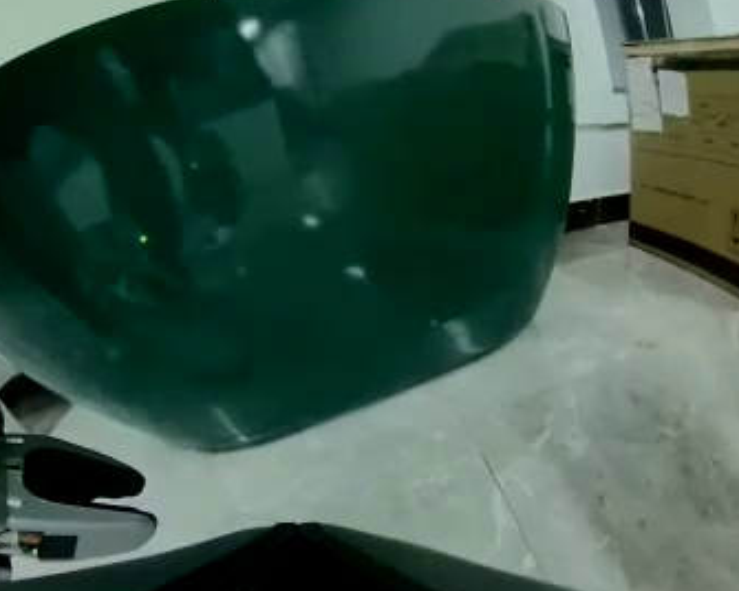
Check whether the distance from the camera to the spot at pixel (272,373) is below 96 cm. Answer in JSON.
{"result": true}
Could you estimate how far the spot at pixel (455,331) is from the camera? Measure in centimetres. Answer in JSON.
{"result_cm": 49.5}
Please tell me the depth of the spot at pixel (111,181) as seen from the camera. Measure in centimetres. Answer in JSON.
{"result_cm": 24.3}
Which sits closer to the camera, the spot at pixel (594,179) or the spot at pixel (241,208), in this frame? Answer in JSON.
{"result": "spot at pixel (241,208)"}
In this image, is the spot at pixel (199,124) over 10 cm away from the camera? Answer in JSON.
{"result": true}
